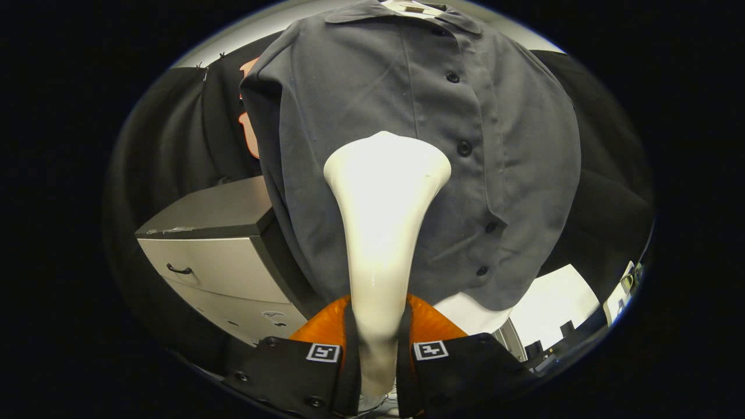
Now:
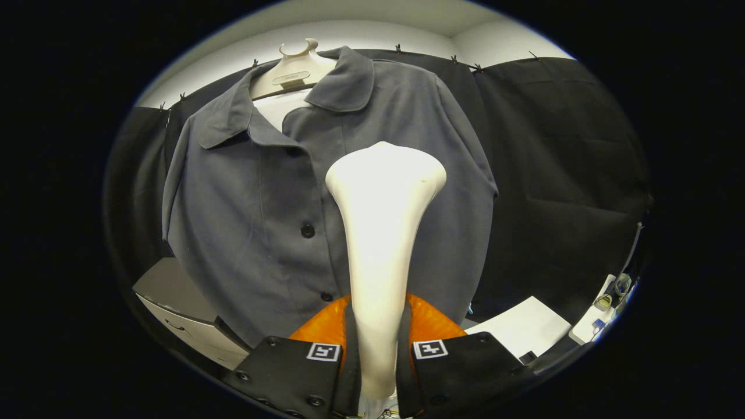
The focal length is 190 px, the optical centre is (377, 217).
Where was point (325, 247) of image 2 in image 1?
[472, 97]
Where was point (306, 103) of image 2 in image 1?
[436, 19]
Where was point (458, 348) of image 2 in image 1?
on the gripper
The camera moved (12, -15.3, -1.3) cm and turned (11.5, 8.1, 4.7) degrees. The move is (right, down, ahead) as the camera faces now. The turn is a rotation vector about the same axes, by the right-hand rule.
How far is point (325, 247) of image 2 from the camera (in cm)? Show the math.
Match in image 1: (472, 97)
Lens distortion: too large to triangulate
Depth: about 19.1 cm
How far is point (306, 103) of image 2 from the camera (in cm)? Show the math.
Match in image 1: (436, 19)
Lens distortion: too large to triangulate
Depth: about 16.6 cm
